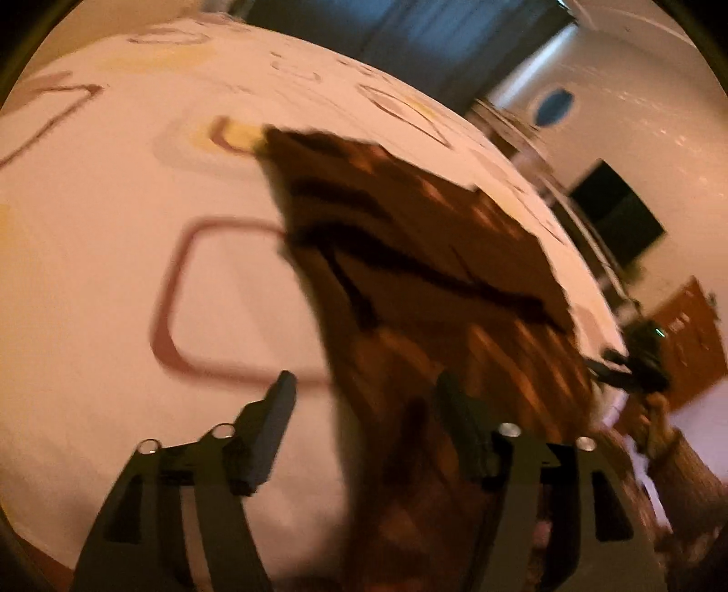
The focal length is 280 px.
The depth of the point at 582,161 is 171 cm.
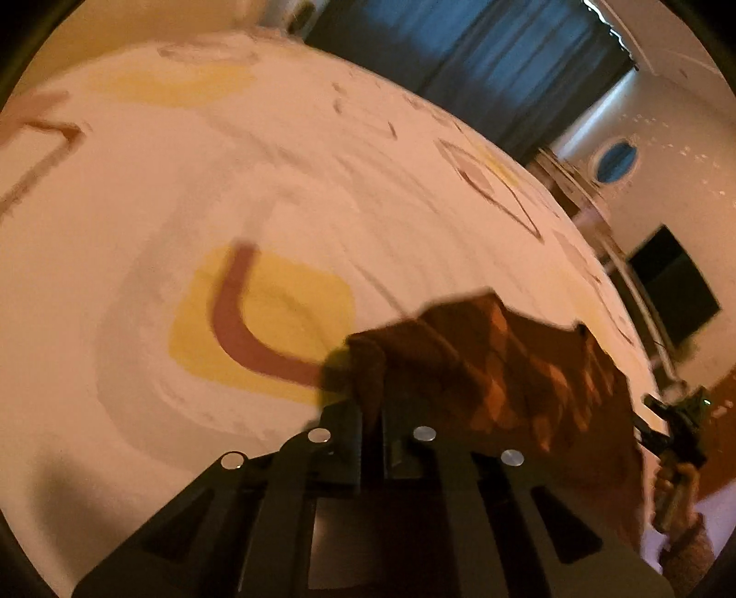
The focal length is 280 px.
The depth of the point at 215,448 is 8 cm.
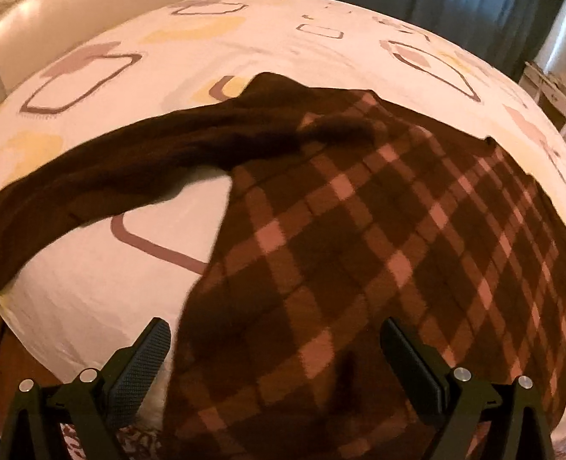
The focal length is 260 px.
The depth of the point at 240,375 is 12 cm.
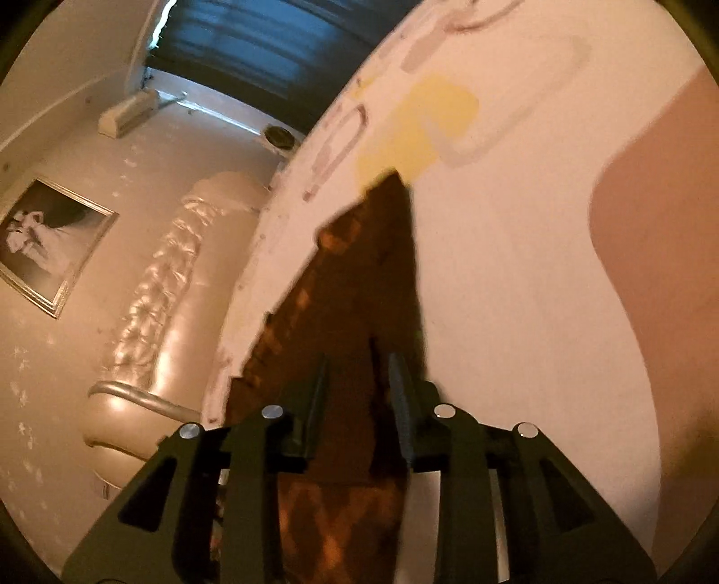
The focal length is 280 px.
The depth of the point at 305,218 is 52 cm.
